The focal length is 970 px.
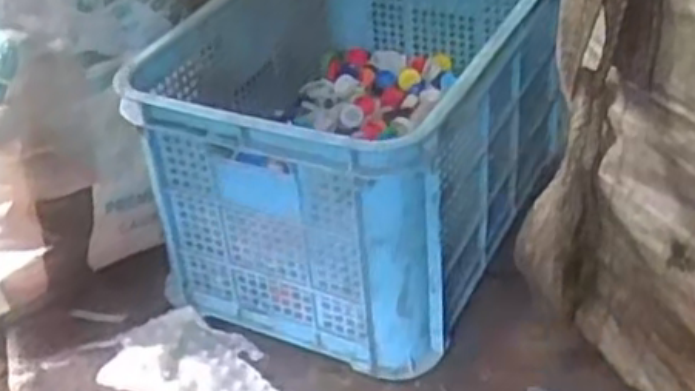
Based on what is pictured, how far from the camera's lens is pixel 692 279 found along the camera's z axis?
32.96 inches

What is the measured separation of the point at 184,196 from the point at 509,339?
1.267 feet

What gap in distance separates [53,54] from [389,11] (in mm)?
509

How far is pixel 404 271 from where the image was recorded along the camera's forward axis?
38.12 inches

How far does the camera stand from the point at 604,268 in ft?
3.199

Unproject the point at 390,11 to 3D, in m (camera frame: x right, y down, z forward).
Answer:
(0.062, -0.265, 1.380)

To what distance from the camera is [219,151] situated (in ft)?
3.153

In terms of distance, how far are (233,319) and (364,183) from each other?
0.309 meters

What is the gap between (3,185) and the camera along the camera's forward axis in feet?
3.597

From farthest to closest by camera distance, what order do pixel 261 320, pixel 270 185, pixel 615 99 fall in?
pixel 261 320
pixel 270 185
pixel 615 99

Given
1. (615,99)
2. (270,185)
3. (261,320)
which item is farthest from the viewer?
(261,320)

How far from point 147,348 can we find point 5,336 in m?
0.167

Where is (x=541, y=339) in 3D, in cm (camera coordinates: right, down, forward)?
(20.9, 15.4, 107.5)

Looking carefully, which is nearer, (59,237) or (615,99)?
(615,99)

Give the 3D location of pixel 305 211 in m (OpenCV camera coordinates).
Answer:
(-0.042, 0.015, 0.967)

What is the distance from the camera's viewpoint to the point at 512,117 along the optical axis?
3.708 ft

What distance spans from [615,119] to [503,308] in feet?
1.067

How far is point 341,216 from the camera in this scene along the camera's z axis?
94.6 centimetres

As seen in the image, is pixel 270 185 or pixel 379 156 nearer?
pixel 379 156

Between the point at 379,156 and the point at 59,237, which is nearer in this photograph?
the point at 379,156

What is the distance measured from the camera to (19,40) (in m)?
1.065

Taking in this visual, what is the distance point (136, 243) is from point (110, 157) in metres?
0.119

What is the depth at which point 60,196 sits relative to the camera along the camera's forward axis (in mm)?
1115
